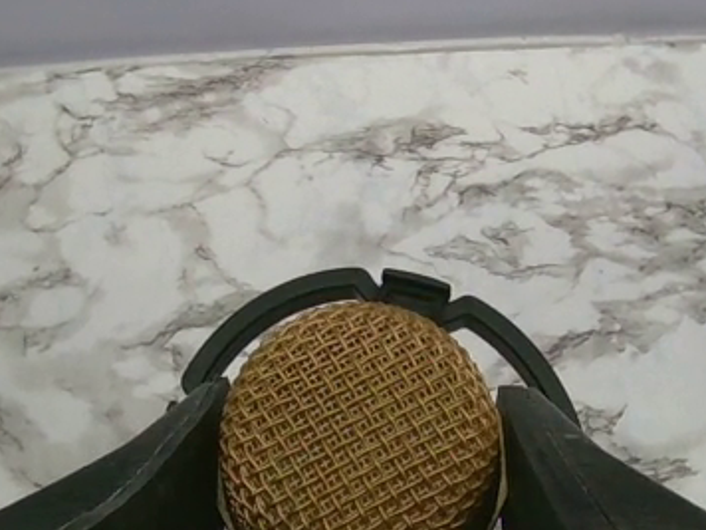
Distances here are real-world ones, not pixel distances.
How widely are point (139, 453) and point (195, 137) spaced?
47.7 cm

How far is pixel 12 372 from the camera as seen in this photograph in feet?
1.612

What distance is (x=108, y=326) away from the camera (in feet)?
1.651

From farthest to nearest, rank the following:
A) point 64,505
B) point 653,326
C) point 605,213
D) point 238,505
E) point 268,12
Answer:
point 268,12 → point 605,213 → point 653,326 → point 238,505 → point 64,505

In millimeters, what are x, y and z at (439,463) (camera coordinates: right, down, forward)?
(13, 30, 115)

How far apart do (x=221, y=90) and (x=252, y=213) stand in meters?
0.105

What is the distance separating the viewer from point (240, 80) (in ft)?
1.913

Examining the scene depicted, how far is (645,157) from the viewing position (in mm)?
552

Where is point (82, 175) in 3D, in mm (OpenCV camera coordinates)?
(-185, -61, 550)

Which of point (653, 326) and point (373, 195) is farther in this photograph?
point (373, 195)

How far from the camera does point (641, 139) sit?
559mm

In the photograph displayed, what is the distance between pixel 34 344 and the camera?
0.499 meters

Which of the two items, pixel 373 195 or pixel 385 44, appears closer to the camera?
pixel 373 195

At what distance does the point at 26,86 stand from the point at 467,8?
32.4 cm

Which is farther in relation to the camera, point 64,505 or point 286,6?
point 286,6

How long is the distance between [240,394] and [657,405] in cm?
41.6

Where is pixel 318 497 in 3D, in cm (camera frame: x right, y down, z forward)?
(-0.5, 3.4, 11.3)

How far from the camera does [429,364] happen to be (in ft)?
0.400

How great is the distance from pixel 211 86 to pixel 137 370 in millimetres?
217

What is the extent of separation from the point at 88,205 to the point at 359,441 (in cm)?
46.5

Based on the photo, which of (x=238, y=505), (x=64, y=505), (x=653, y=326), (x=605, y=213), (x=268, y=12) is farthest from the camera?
(x=268, y=12)

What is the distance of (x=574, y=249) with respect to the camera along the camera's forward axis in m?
0.522

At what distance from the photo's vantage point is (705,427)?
469 millimetres
